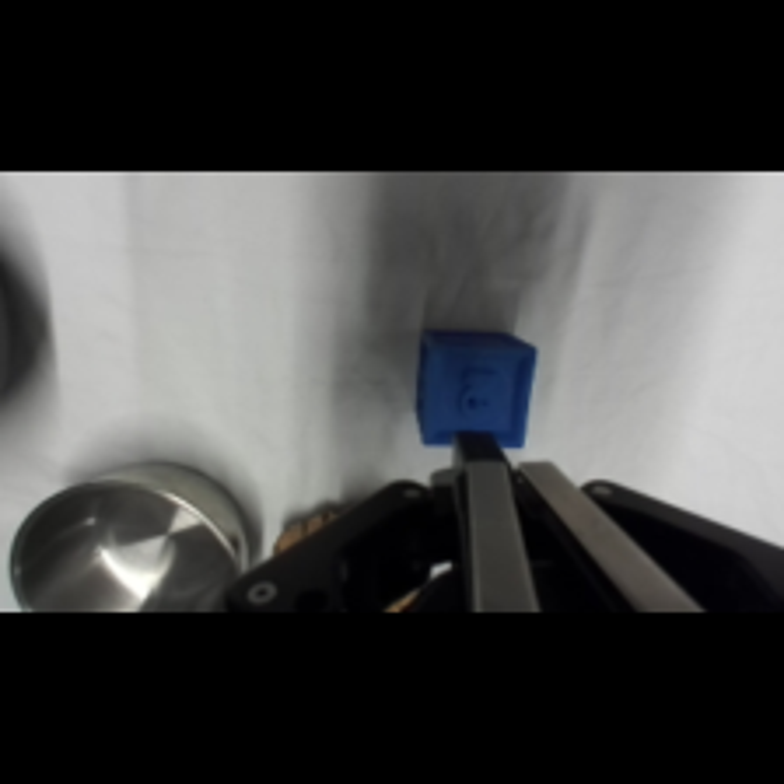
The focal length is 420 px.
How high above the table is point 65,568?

About 23 mm

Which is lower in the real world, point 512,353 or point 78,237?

Point 78,237

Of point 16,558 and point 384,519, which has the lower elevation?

Point 16,558

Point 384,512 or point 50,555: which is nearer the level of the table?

Point 50,555

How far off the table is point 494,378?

About 50 mm

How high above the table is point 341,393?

About 0 mm

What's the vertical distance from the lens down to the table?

About 261 mm

